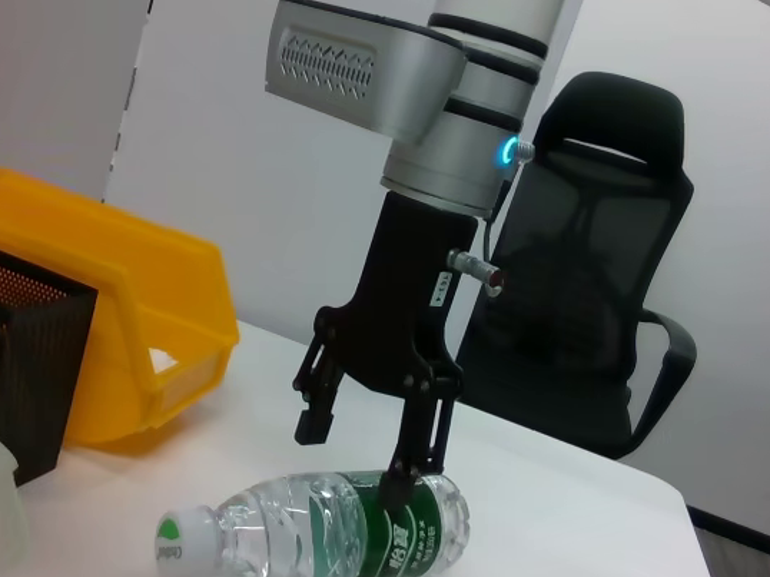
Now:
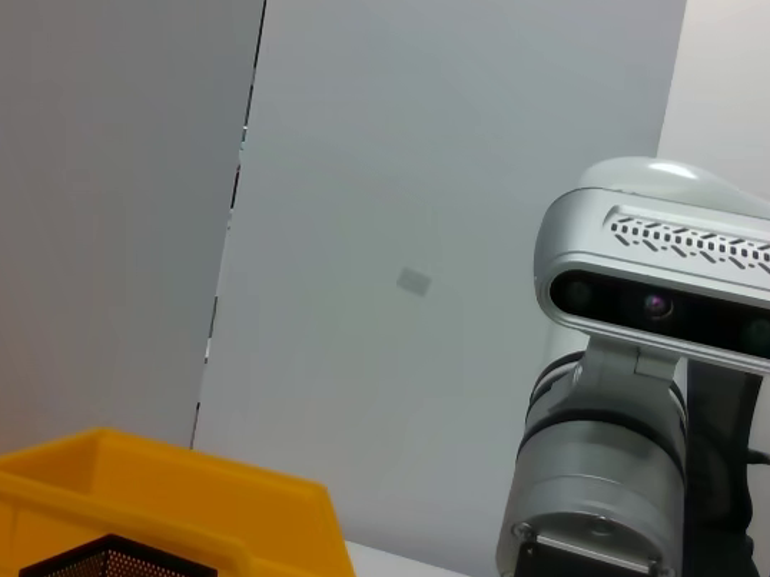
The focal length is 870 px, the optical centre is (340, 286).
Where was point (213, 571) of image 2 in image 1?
[94, 291]
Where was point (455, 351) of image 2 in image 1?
[369, 153]
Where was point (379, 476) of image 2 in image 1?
[281, 265]
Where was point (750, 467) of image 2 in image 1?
[641, 325]
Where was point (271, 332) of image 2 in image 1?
[189, 112]
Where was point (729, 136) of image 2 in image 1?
[685, 0]
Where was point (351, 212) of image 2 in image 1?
out of view
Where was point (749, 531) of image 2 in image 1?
[629, 383]
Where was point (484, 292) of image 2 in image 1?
hidden
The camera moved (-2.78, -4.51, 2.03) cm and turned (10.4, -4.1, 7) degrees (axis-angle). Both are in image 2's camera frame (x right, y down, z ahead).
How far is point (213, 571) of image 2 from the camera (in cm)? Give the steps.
Match in image 1: (94, 291)
Lens distortion: small
Corrected for the turn = (94, 291) rotated by (-10.4, 4.1, -7) degrees = (168, 476)
Disparity in y = 476 - 571 = -95 px
Pixels from centre = 476 - 286 = 190 px
Depth = (focal length * move down - pixels from centre * move ahead) / disparity = (870 * (-4.51) - 190 * 2.03) / (-95) = (-3923.7 - 385.7) / (-95) = -4309.4 / (-95) = 45.4 cm
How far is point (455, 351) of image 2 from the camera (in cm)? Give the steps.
Match in image 1: (369, 153)
Lens distortion: small
Corrected for the turn = (369, 153) rotated by (-10.4, 4.1, -7) degrees = (424, 305)
Disparity in y = 305 - 351 = -46 px
Pixels from centre = 305 - 286 = 19 px
Depth = (focal length * move down - pixels from centre * move ahead) / disparity = (870 * (-4.51) - 19 * 2.03) / (-46) = (-3923.7 - 38.57) / (-46) = -3962.27 / (-46) = 86.1 cm
